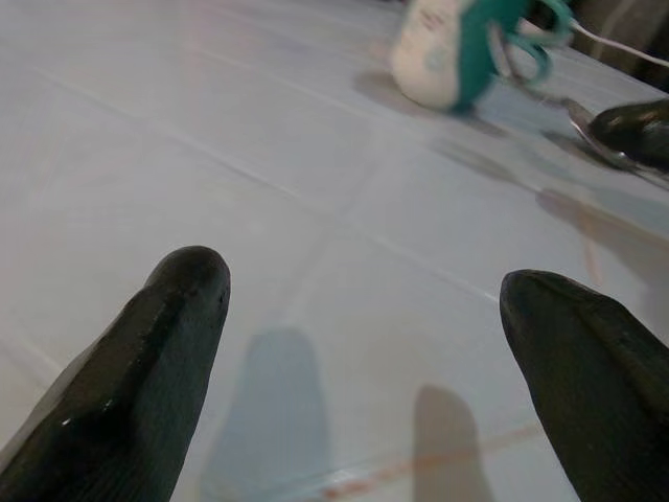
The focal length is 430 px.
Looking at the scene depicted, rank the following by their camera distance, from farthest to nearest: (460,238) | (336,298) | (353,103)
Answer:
(353,103) → (460,238) → (336,298)

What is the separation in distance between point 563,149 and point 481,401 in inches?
8.83

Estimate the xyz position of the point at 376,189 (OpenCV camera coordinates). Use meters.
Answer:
(0.018, -0.028, 0.197)

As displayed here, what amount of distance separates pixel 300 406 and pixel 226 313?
0.099 ft

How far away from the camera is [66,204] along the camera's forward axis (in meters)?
0.150

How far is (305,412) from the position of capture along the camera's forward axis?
107 millimetres

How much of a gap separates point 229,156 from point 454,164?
0.120 meters

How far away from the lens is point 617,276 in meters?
0.181

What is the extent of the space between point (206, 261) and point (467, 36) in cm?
23.2

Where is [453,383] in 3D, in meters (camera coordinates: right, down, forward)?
(0.033, 0.038, 0.123)

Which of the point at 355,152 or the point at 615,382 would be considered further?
the point at 355,152

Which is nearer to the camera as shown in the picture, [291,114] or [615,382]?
[615,382]

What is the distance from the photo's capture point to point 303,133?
22.8cm

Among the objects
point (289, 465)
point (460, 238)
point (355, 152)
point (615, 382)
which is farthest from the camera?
point (355, 152)

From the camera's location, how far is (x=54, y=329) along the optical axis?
111 mm

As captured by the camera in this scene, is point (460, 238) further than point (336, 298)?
Yes

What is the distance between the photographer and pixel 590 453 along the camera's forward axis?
0.069 metres

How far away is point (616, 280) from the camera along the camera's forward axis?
0.583 feet

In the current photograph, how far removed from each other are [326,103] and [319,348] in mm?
186

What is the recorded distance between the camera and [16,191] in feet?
0.492

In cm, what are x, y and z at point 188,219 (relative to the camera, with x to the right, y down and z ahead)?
(-5.5, -1.1, 15.6)

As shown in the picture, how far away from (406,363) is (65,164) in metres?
0.151

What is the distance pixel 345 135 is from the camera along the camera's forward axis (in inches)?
9.25
